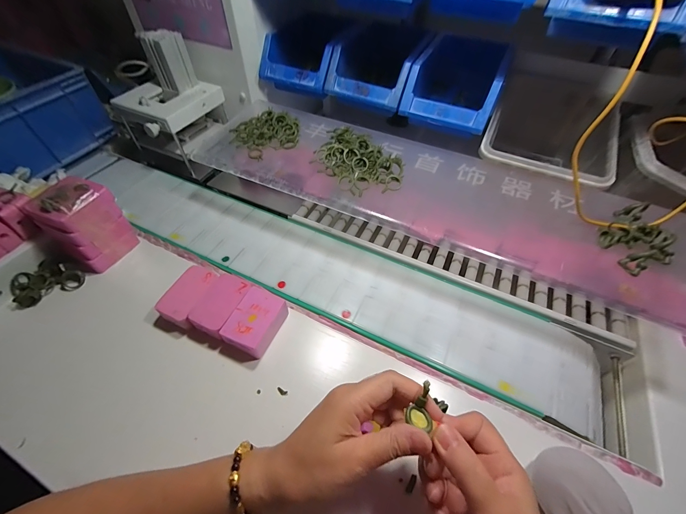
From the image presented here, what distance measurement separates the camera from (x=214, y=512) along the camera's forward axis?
0.698ft

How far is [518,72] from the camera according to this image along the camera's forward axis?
502mm

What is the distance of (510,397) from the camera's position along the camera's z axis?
0.32 m

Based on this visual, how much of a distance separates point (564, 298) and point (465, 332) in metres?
0.16

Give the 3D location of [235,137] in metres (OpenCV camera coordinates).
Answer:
(-0.156, -0.174, 0.438)

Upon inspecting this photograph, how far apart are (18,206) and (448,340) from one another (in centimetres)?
54.7

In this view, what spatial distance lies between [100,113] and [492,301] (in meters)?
0.76

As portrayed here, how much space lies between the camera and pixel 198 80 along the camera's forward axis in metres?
0.53

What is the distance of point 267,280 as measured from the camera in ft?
1.33

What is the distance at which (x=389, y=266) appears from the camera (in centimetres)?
42.2

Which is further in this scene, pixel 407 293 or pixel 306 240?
pixel 306 240

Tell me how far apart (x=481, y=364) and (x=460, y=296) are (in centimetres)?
9.1

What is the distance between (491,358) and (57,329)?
553 millimetres

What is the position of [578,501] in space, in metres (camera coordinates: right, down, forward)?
(0.181, 0.188, 0.231)

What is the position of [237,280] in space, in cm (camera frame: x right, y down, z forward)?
(-13.2, 3.0, 37.3)

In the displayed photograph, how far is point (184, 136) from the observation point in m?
0.54

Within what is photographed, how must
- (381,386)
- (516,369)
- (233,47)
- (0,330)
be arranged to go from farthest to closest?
1. (233,47)
2. (0,330)
3. (516,369)
4. (381,386)

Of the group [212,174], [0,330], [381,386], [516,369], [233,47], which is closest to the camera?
[381,386]

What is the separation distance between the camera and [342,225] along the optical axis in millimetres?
483

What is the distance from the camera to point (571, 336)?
14.39 inches

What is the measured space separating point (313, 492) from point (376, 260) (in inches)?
11.04

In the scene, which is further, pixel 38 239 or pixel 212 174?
pixel 212 174

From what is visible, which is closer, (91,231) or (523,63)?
(91,231)
